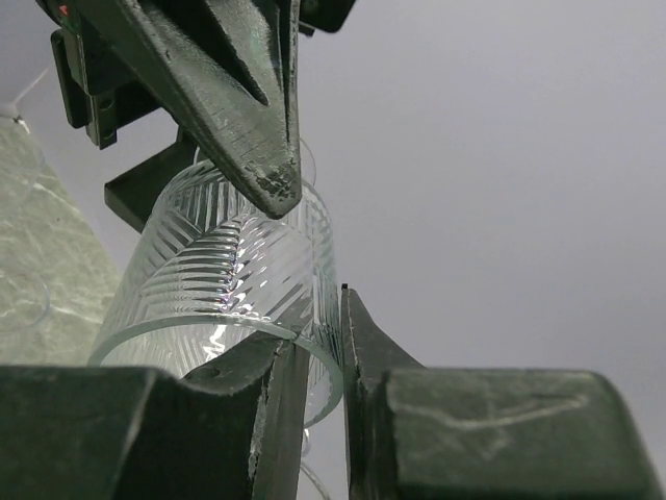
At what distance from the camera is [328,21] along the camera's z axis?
0.230 meters

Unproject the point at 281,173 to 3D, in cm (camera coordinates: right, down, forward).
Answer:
(-1.8, -2.2, 12.1)

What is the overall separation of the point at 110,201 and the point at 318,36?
45.4 centimetres

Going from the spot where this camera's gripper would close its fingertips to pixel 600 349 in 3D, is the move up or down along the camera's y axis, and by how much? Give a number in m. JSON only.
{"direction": "down", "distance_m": 0.105}

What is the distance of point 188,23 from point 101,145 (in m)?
0.096

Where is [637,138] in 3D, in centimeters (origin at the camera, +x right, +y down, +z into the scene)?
(34.0, -12.6, 46.5)

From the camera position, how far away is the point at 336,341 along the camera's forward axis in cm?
11.6

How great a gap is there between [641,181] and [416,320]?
0.310m

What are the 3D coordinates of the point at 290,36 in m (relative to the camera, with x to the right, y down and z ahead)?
(-0.016, -0.067, 0.131)

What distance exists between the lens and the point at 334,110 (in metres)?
0.561

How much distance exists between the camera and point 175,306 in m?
0.102

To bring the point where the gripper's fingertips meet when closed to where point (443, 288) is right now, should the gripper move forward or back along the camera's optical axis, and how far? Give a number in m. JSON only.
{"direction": "forward", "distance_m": 0.385}

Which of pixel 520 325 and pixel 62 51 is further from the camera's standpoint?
pixel 520 325

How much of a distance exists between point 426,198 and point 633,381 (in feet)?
1.084

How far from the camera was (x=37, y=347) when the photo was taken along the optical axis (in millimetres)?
467

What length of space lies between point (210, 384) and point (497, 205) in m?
0.500

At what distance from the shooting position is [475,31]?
19.95 inches

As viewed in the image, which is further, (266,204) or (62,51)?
(62,51)

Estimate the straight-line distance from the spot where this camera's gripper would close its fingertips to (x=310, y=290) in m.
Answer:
0.032

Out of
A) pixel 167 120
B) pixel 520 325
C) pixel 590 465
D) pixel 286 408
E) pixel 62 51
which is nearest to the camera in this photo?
pixel 590 465

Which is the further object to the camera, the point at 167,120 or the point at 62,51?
the point at 167,120

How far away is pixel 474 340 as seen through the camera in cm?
52.8

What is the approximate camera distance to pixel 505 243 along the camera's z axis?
512 millimetres

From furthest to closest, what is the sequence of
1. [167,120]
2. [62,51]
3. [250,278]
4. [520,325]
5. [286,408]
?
[167,120] → [520,325] → [62,51] → [250,278] → [286,408]

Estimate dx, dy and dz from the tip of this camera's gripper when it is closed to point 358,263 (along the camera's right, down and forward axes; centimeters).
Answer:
(2.9, 0.3, 41.0)

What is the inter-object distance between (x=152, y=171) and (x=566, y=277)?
0.476 meters

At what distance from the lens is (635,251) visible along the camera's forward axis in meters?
0.475
